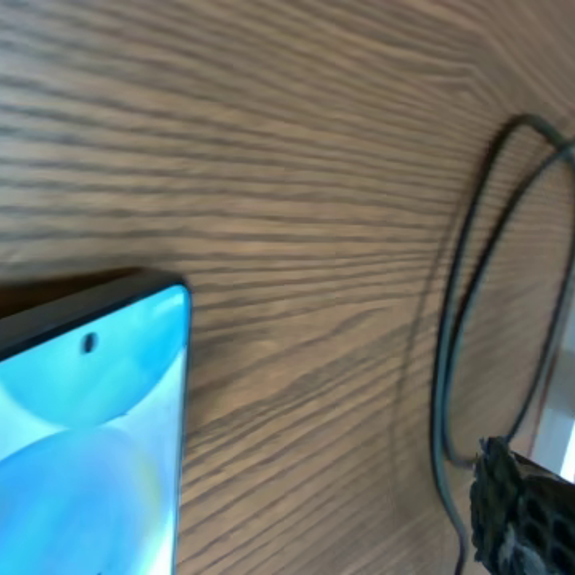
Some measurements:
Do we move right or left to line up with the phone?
Left.

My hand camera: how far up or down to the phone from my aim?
Up by 1.7cm.

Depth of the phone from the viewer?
7.8cm.

